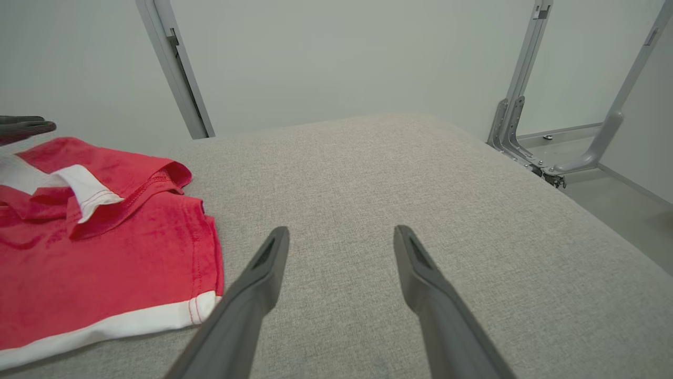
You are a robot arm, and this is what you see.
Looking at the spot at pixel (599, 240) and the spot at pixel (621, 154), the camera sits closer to the spot at pixel (599, 240).
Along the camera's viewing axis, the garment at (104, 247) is 19.9 cm out.
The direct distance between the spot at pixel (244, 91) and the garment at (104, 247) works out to 57.0 cm.
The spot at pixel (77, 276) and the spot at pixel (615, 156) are 123.0 cm apart.
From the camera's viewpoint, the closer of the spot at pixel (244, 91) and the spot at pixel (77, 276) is the spot at pixel (77, 276).
